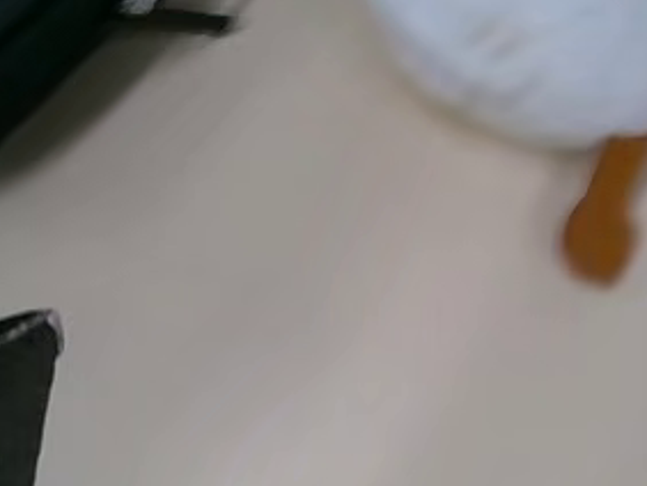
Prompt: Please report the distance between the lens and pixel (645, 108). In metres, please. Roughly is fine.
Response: 0.20

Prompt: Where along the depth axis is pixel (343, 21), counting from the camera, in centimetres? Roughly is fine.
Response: 22

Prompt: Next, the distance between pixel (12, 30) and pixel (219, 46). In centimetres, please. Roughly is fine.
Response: 5

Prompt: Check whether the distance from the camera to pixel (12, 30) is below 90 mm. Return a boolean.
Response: false

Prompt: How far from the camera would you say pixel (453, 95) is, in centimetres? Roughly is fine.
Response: 21

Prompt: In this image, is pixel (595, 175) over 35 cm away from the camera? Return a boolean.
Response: false

